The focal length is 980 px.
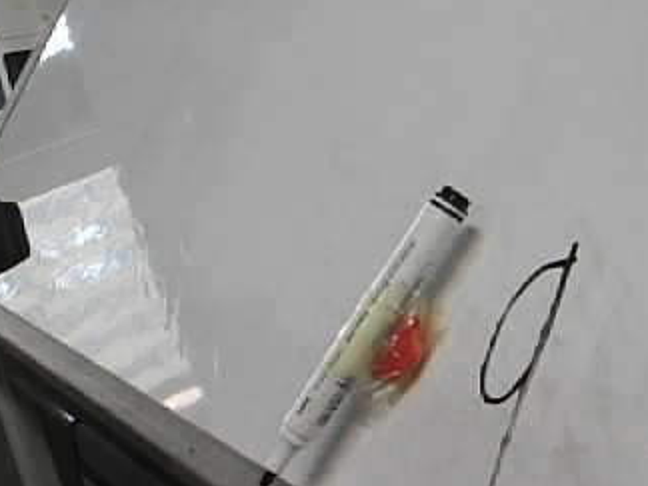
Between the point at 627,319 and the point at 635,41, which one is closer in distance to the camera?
the point at 627,319

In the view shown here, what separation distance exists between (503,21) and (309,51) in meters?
0.151

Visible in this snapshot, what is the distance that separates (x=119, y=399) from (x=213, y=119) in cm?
18.0

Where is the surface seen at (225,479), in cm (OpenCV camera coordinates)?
(-4.4, 10.5, 43.5)

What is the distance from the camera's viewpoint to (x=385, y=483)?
36.5cm

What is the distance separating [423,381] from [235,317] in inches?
5.95

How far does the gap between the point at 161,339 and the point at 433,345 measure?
0.218m

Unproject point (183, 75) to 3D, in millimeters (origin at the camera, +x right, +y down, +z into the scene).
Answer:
(-93, -112, 674)

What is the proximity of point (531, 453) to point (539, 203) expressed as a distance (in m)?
0.098

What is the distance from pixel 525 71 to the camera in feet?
1.334

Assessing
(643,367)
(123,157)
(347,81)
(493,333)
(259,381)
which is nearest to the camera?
(643,367)

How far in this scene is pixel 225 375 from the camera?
483 millimetres

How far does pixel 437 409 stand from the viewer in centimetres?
36.1

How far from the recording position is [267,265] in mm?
496

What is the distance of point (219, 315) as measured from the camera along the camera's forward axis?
51.2 cm

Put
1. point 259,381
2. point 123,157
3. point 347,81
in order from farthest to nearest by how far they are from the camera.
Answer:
point 123,157 → point 347,81 → point 259,381

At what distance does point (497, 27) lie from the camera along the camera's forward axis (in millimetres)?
436

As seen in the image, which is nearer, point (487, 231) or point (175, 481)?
point (487, 231)

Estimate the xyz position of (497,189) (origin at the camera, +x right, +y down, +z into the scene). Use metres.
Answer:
(0.069, -0.022, 0.388)

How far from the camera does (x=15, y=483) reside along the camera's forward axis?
1107mm

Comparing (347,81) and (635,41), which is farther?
(347,81)

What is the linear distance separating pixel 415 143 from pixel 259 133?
0.141 metres

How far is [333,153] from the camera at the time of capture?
0.493 meters
